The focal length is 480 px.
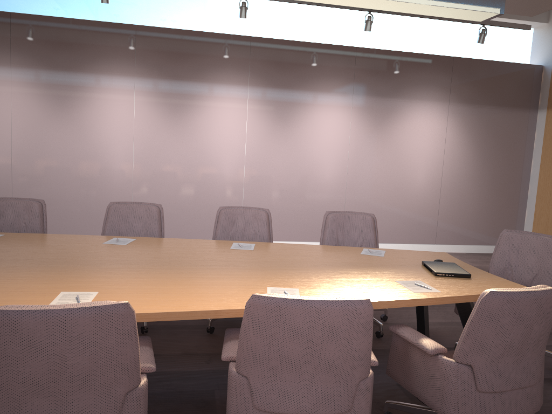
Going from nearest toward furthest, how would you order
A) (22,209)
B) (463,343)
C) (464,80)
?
(463,343) < (22,209) < (464,80)

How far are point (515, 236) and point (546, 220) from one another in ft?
14.1

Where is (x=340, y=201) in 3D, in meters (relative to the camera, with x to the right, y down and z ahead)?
(0.98, -0.09, 7.25)

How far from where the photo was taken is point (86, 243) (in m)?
3.36

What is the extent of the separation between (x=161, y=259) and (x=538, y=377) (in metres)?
2.16

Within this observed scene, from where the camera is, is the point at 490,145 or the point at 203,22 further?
the point at 490,145

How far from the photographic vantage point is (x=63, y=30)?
6268 mm

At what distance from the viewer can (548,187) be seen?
24.2 feet

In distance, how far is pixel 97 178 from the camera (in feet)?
21.6

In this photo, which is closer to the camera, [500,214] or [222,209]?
[222,209]

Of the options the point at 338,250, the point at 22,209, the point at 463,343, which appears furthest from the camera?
the point at 22,209

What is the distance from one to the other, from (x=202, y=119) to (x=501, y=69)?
4689mm

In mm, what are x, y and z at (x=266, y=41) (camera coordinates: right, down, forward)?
(-141, -2334, 6752)

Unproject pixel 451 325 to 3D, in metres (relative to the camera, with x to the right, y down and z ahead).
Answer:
(1.58, 1.07, 4.30)

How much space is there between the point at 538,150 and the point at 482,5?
18.1 feet

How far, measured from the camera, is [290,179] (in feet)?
23.2

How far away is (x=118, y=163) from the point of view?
6.60 meters

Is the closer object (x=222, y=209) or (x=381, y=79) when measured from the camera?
(x=222, y=209)

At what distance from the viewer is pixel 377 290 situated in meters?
2.62

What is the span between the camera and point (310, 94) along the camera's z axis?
6.96 meters

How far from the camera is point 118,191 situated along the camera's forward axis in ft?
21.8

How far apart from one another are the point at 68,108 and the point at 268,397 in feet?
18.7

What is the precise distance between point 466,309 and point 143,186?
4914 millimetres
